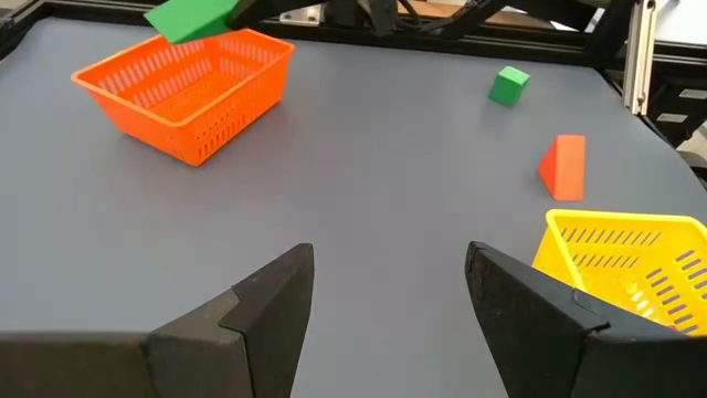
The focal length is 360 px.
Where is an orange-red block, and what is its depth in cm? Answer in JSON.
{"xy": [560, 169], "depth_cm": 31.9}
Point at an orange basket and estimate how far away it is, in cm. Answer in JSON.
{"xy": [180, 93], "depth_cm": 36.2}
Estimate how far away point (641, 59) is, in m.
0.437
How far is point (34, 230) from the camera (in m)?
0.251
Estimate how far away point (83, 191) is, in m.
0.276
